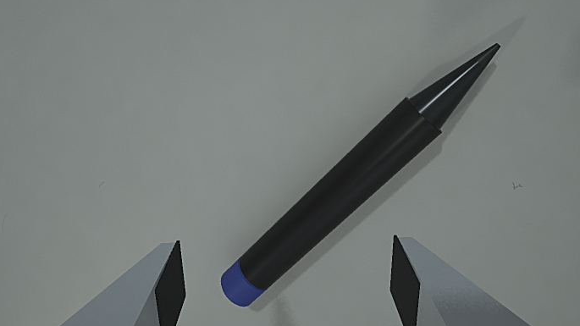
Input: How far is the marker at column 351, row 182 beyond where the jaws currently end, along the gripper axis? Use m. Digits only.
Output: 0.042
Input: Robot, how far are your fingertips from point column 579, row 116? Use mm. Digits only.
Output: 112
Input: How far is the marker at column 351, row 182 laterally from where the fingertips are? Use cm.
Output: right 2.3
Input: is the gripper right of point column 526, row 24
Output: no
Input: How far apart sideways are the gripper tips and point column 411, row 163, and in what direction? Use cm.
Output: right 4.8
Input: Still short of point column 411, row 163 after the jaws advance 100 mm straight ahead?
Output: no
